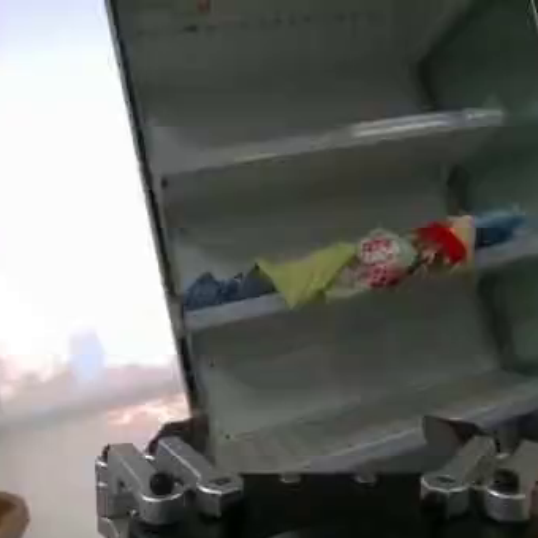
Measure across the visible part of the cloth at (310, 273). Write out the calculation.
Real size ≈ 9.6 cm
Endpoints: (307, 256), (315, 298)
Size in the image = √((315 − 307)² + (298 − 256)²) = 43 px
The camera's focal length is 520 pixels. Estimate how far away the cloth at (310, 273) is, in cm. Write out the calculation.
Distance from the camera = focal length × real size / size in the image = 520 × 9.6 / 43 = 116.1 cm
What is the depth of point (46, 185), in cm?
159.9
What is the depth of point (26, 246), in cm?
157.3
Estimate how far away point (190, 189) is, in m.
1.282
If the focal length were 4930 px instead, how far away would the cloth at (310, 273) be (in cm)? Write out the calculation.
Distance from the camera = focal length × real size / size in the image = 4930 × 9.6 / 43 = 1100.7 cm
